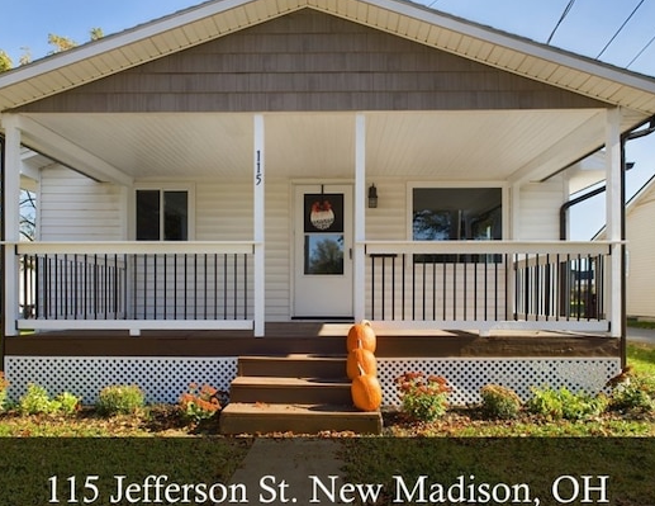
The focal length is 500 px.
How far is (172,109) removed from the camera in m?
5.38

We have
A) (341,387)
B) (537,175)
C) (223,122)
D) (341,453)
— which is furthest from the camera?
(537,175)

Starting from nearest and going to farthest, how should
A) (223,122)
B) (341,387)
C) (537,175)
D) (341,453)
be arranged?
(341,453), (341,387), (223,122), (537,175)

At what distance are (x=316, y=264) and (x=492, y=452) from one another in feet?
15.5

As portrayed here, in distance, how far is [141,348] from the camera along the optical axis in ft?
17.5

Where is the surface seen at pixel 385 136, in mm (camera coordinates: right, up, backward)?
(704, 1408, -6096)

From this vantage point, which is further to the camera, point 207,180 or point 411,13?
point 207,180

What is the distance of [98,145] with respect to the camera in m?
6.47

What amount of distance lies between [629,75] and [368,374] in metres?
3.84

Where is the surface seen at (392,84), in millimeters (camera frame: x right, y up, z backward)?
(685, 1786, -5349)

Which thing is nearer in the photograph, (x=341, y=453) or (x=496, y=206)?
(x=341, y=453)

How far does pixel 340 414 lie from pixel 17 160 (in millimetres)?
4363

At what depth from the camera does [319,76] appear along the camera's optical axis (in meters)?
5.37

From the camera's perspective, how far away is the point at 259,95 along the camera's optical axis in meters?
5.36

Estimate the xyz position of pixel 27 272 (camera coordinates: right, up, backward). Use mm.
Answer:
(-3477, -222, -5814)

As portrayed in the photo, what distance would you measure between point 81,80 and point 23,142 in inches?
45.7

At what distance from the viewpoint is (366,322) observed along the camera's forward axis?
5.11m

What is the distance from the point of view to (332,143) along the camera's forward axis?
6392 mm

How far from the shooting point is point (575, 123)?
19.0 feet

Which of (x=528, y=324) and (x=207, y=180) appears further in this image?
(x=207, y=180)

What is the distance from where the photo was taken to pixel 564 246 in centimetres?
537

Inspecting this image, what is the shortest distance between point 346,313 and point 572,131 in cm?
407

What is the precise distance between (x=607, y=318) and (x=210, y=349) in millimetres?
4234
